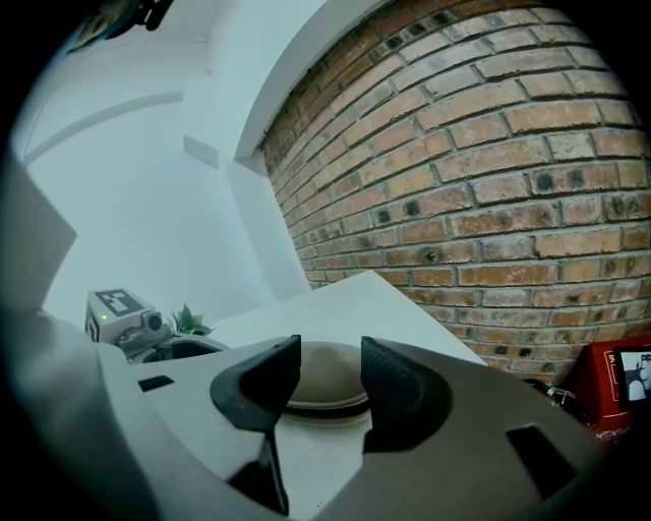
[request] I need to know: is the point at (358, 216) over 34 cm from the camera? Write 1 for yes and 0 for no.
[reply] 1
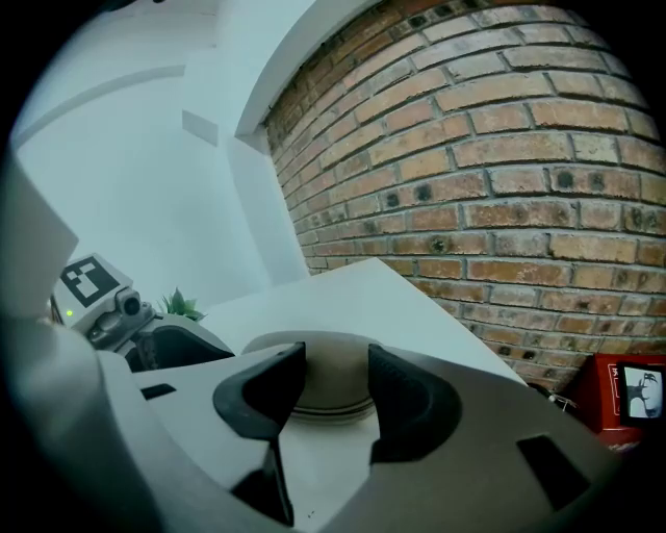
[request] I need to know: is the point at (266, 157) over 40 cm from the camera? Write 1 for yes and 0 for no.
[reply] 1
